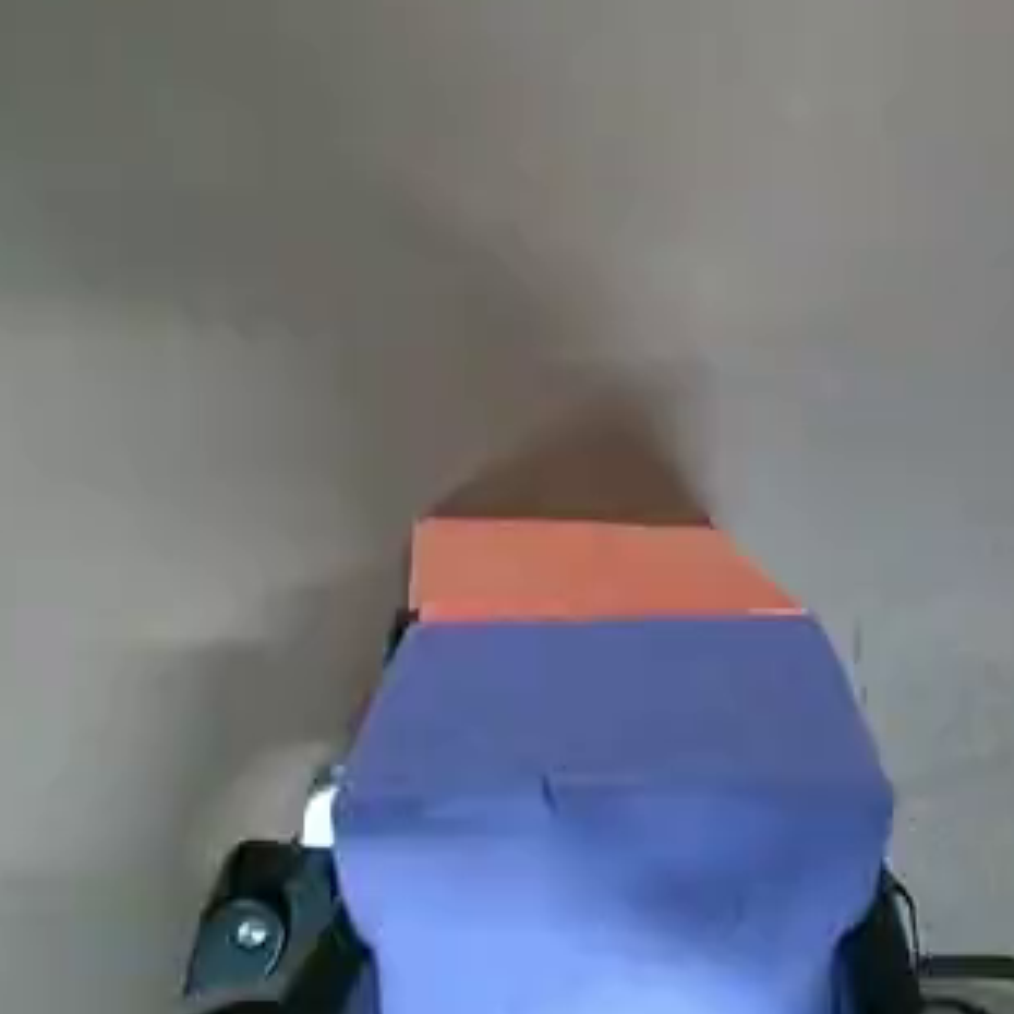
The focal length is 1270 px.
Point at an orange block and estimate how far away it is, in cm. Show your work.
Pixel: (482, 567)
Endpoints: (413, 569), (757, 569)
Apparent size = 757 - 413 = 344 px
True size ~ 6.3 cm
Depth = focal length * true size / apparent size = 1270 * 6.3 / 344 = 23.3 cm
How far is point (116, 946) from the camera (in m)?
0.253
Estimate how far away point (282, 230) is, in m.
0.229
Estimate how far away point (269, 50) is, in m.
0.223
